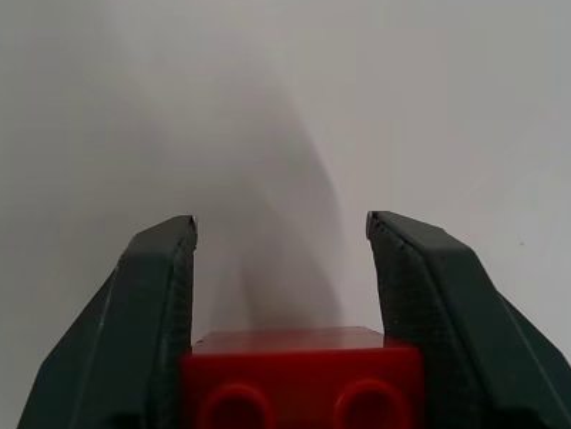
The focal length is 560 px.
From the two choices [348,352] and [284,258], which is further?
[284,258]

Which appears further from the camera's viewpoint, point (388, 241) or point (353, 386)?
point (388, 241)

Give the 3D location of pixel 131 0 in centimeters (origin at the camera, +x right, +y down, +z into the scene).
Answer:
(-3.2, -4.5, 11.4)

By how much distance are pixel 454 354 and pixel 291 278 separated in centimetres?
5.5

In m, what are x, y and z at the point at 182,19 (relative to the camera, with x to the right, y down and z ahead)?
(-0.022, -0.041, 0.116)

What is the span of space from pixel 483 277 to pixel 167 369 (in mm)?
40

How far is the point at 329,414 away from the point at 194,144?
6.5 centimetres

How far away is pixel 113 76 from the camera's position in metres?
0.113

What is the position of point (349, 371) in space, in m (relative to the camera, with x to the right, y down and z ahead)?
(0.008, 0.019, 0.069)

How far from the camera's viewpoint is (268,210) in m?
0.116

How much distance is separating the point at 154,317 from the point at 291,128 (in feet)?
0.206

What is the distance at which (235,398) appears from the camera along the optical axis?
68 mm

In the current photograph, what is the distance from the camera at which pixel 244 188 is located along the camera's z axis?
4.54 inches

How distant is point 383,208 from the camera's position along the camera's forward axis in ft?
0.393

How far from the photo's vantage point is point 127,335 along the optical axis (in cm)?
6.3

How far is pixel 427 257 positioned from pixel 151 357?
0.037m

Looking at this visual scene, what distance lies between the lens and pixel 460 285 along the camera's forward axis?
7.0 cm

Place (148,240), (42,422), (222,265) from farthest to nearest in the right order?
(222,265) > (148,240) > (42,422)

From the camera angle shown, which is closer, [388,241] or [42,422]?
[42,422]

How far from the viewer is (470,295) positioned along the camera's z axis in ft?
0.224

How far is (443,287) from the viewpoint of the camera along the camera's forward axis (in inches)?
2.76

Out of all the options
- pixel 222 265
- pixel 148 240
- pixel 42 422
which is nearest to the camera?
pixel 42 422
